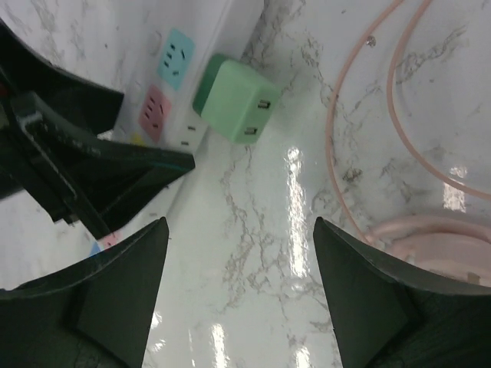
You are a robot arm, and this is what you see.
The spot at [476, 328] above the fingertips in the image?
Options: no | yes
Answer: no
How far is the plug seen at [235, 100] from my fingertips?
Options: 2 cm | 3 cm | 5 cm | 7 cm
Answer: 7 cm
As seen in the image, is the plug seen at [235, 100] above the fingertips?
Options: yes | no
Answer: yes
